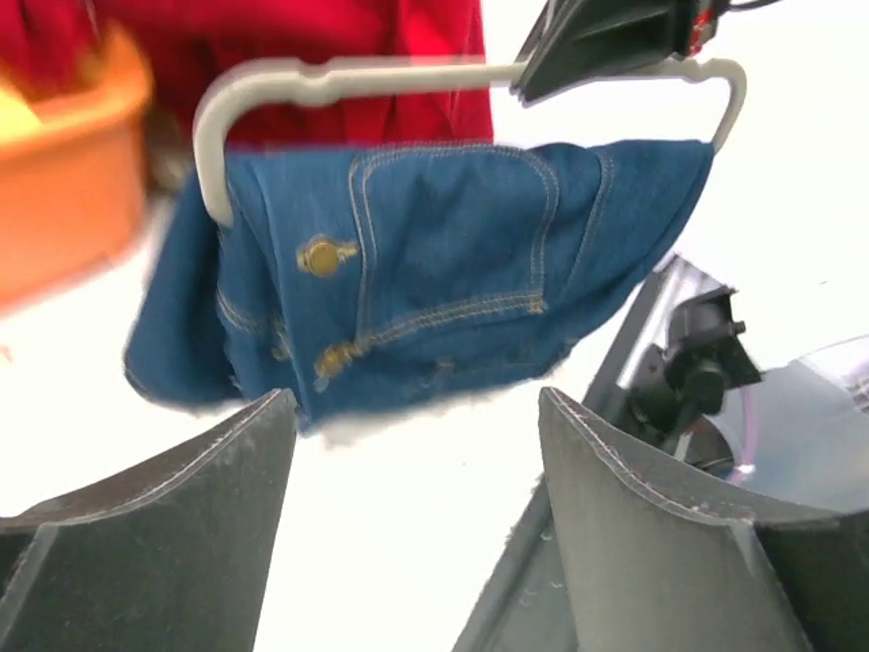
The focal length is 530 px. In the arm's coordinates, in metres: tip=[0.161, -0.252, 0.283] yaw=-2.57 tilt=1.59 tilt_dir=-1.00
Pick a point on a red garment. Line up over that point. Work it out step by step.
Red garment: at (194, 40)
Where the gripper would land: (307, 624)
Gap right in the picture ~ -0.149 m
Gap up in the picture ~ 0.310 m
Picture right, in the arm's axes = (cos(yaw), sin(yaw)) = (cos(-2.57), sin(-2.57)) = (-0.841, -0.541)
Picture up, in the arm's axes = (-sin(yaw), cos(yaw)) = (0.541, -0.841)
Move = gap right * picture right + gap up * picture up = -0.149 * (-0.841, -0.541) + 0.310 * (0.541, -0.841) = (0.293, -0.180) m
Target = tip + move = (0.161, -0.252) + (0.293, -0.180) = (0.454, -0.432) m
Length of the move = sqrt(0.293**2 + (-0.180)**2) = 0.344 m
Lined up to begin with (within 0.02 m)? 0.344 >= 0.02, so no
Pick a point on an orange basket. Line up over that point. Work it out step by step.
Orange basket: at (74, 177)
Where the gripper would land: (307, 624)
Gap right in the picture ~ -0.209 m
Gap up in the picture ~ 0.234 m
Picture right, in the arm's axes = (cos(yaw), sin(yaw)) = (cos(-2.57), sin(-2.57)) = (-0.841, -0.541)
Picture up, in the arm's axes = (-sin(yaw), cos(yaw)) = (0.541, -0.841)
Move = gap right * picture right + gap up * picture up = -0.209 * (-0.841, -0.541) + 0.234 * (0.541, -0.841) = (0.302, -0.084) m
Target = tip + move = (0.161, -0.252) + (0.302, -0.084) = (0.463, -0.336) m
Length of the move = sqrt(0.302**2 + (-0.084)**2) = 0.313 m
Lined up to begin with (within 0.02 m)? 0.313 >= 0.02, so no
